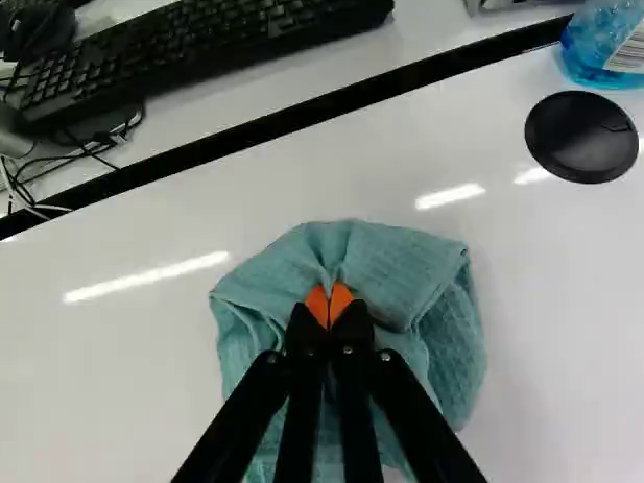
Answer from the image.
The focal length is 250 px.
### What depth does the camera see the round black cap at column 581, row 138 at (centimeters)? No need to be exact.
20 cm

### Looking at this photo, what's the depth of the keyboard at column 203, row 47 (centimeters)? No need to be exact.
26 cm

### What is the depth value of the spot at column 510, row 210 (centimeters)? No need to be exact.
20 cm

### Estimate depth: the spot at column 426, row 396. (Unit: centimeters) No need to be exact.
10 cm

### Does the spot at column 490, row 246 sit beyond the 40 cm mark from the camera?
no

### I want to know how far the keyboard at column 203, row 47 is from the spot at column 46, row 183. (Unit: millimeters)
249 mm

